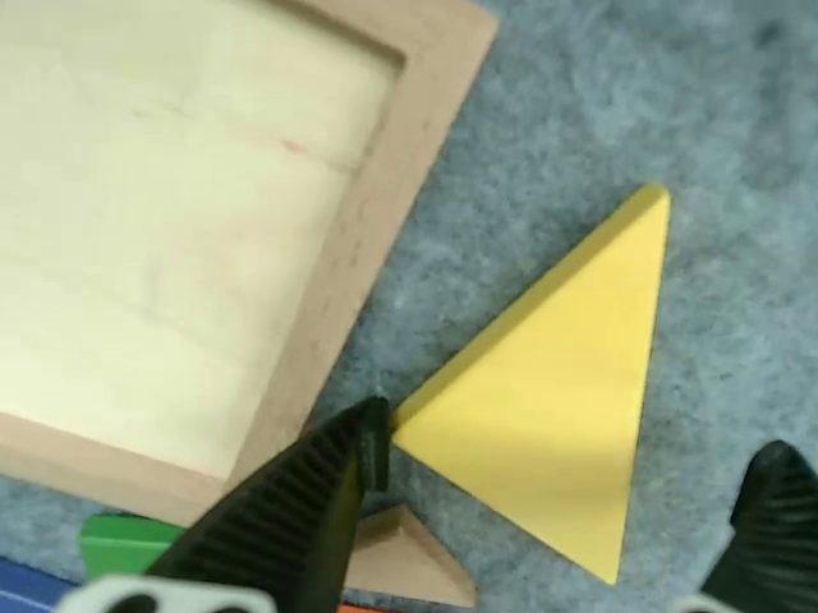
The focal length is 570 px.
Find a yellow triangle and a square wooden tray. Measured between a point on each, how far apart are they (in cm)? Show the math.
Yellow triangle: pixel (551, 422), depth ≈ 10.7 cm
Square wooden tray: pixel (384, 217), depth ≈ 9.2 cm
Offset in the image plane ≈ 4.7 cm
Depth offset = 10.7 - 9.2 = 1.5 cm
Distance = sqrt(offset in the image plane^2 + depth offset^2) = sqrt(4.7^2 + 1.5^2) = 4.9 cm
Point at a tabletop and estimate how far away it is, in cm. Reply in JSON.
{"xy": [716, 115], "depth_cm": 9.2}
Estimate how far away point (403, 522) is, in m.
0.132
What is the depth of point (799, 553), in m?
0.079
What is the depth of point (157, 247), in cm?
10.3
